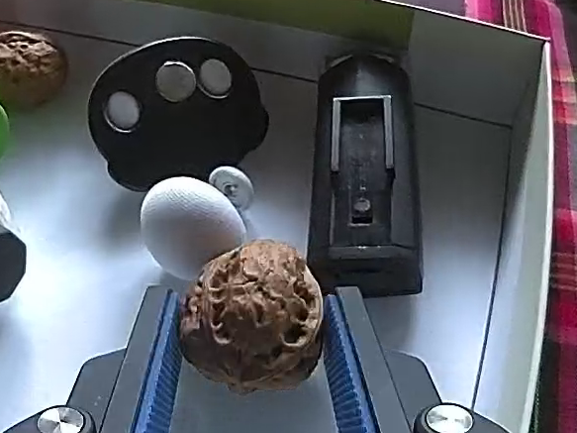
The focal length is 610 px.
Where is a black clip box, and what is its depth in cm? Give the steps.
Location: (365, 172)
Edge pixels: (313, 172), (417, 172)
Size in pixels = 417 - 313 = 104 px
Real size ≈ 2.4 cm
Depth = focal length * real size / size in pixels = 610 * 2.4 / 104 = 14.1 cm
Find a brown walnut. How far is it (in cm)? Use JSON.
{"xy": [251, 328], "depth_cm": 10.3}
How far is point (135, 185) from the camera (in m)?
0.151
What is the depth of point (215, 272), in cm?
11.2
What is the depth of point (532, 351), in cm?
9.2
